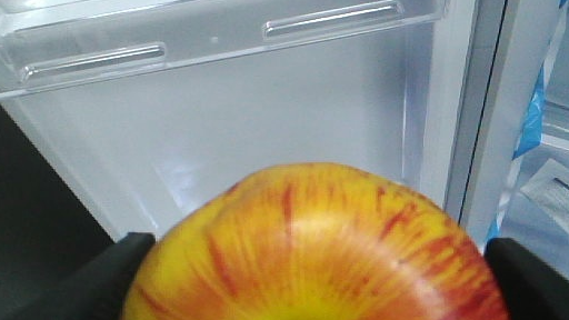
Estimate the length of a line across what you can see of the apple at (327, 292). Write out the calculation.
True size ≈ 6.4 cm
Opposite edges: (129, 292), (499, 292)
Size in pixels = 499 - 129 = 370 px
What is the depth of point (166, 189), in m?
0.514
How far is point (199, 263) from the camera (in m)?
0.089
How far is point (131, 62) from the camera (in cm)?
31.0
